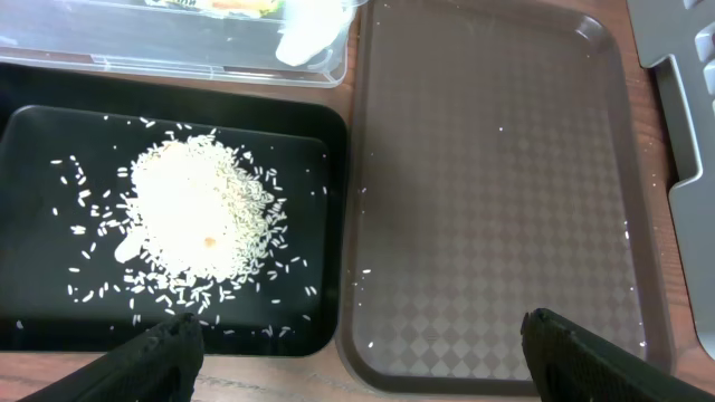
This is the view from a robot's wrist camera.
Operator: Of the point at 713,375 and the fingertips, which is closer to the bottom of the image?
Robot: the point at 713,375
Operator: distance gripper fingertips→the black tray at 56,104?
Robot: 32.5 cm
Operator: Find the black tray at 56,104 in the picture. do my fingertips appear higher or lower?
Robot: lower
